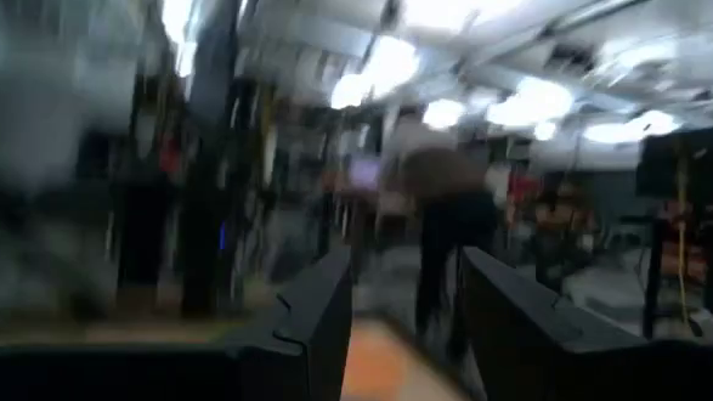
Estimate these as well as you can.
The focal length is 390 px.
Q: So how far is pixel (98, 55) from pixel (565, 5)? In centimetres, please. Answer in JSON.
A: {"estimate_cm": 394.9}
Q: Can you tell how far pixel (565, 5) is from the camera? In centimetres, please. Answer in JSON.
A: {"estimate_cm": 326.8}
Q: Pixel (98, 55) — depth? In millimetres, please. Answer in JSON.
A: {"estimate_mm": 3259}
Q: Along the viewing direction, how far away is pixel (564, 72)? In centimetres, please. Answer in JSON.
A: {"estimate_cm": 388.9}
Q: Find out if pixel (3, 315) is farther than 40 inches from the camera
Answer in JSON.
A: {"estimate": false}
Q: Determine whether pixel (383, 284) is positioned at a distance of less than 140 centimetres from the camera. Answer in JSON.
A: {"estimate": false}
